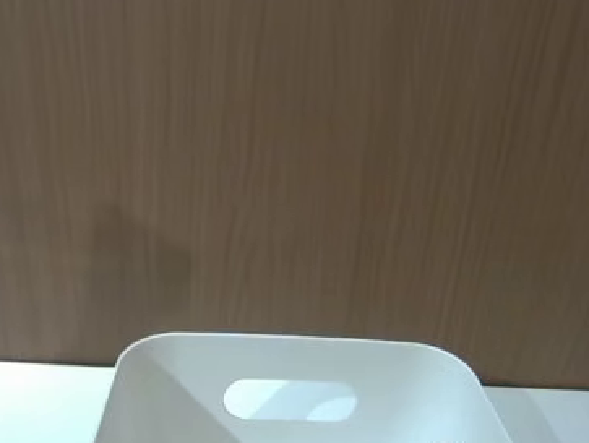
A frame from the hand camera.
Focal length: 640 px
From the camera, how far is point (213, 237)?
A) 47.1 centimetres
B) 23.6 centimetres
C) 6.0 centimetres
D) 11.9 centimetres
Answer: A
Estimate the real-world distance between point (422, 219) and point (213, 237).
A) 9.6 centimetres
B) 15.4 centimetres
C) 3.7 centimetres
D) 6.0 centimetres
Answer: B
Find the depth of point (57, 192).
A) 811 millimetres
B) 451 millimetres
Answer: B
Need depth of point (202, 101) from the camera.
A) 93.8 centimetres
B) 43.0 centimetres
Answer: B
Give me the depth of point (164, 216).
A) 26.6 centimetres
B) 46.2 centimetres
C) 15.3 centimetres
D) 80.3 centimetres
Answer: B
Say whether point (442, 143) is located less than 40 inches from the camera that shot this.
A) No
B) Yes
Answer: B
